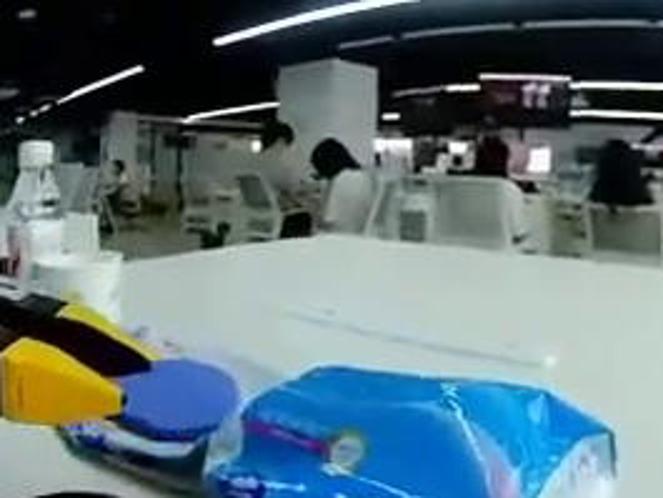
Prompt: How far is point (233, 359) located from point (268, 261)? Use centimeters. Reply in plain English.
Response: About 55.9 cm, straight-line.

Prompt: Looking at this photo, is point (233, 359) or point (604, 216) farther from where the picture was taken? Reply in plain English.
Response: Point (604, 216) is further away.

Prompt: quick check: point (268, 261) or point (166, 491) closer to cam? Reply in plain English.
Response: Going with point (166, 491).

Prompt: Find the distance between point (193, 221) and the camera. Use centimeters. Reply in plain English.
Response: Looks like 486.0 cm.

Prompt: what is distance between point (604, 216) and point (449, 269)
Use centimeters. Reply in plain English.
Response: Around 202.9 cm.

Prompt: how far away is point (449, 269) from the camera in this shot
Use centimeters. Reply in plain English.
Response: About 81.8 cm from the camera.

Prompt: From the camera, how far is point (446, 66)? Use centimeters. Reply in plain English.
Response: 514.6 cm or so.

